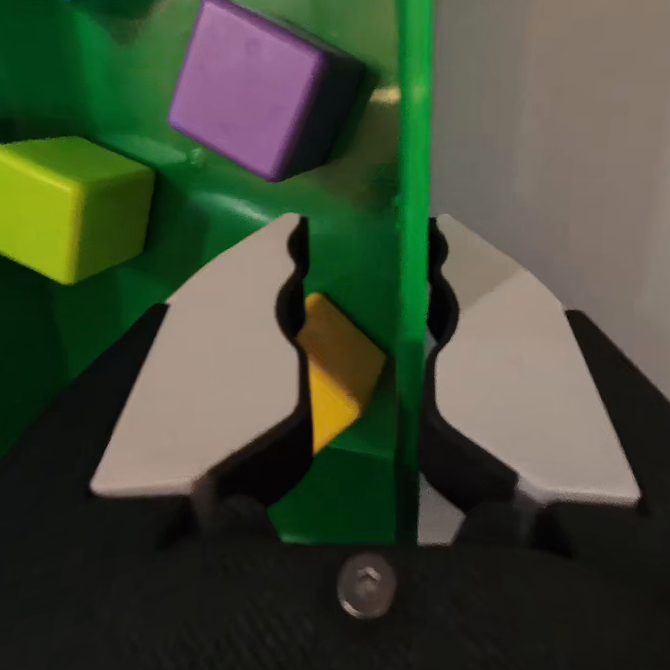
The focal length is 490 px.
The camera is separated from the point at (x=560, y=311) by 9.2 centimeters.
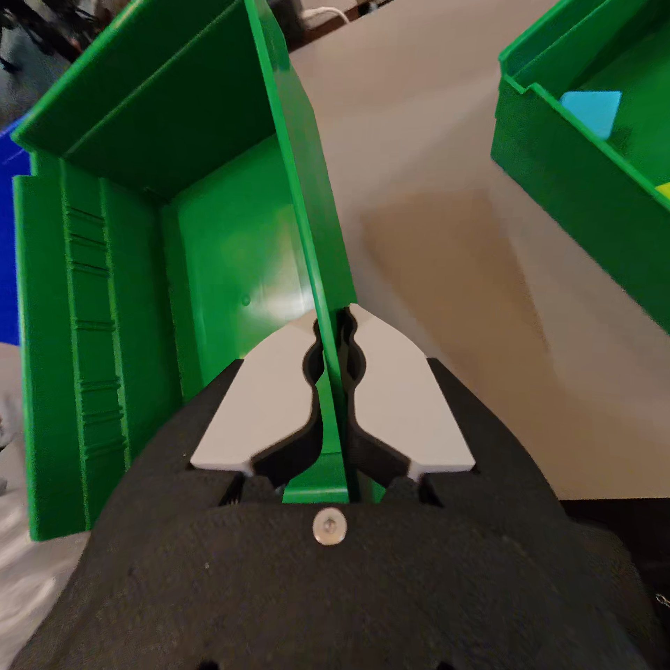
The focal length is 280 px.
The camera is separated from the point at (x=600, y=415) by 24.6 centimeters.
